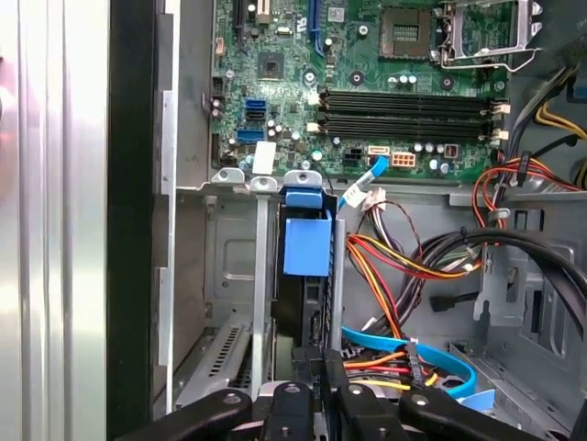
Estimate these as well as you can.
Does the spot at [533, 220] lie farther from the camera than the spot at [265, 378]? Write 1 for yes and 0 for no. Answer: 1
The spot at [563, 187] to the spot at [260, 70], how far? Answer: 24.8 cm
How far are the spot at [400, 108] and the spot at [416, 51] from each other? Answer: 4.9 cm
Estimate how far from the lens the spot at [345, 115] is. Answer: 29.6 cm
